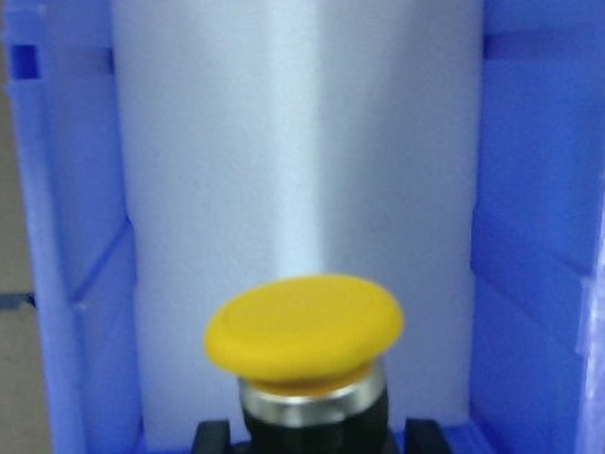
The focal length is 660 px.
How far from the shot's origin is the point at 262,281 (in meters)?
0.334

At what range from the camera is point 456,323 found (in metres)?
0.350

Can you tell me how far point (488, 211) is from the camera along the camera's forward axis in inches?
12.71

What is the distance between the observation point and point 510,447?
32.0cm

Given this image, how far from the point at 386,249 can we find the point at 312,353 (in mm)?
210

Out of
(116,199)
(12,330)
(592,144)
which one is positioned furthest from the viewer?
(12,330)

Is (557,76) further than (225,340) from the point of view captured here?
Yes

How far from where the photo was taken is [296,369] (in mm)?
130

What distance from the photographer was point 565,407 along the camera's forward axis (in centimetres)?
26.5

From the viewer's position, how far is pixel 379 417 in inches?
5.55

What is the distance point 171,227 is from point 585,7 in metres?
0.200

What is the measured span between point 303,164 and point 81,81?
117 millimetres

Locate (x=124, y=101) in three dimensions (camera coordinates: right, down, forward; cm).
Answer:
(-8.3, -5.9, 30.6)

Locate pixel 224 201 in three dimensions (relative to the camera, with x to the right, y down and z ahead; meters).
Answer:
(-0.038, -0.013, 0.323)

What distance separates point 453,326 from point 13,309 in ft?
0.778

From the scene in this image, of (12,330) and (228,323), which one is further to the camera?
(12,330)

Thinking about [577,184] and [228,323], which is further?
[577,184]

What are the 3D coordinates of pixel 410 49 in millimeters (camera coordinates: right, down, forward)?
(51, -84, 316)

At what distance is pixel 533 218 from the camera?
28.1 cm

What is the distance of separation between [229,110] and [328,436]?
0.208 metres

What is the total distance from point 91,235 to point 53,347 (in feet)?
0.165

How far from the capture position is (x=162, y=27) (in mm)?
302

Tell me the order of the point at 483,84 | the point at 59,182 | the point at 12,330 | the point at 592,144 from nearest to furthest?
the point at 59,182 < the point at 592,144 < the point at 483,84 < the point at 12,330
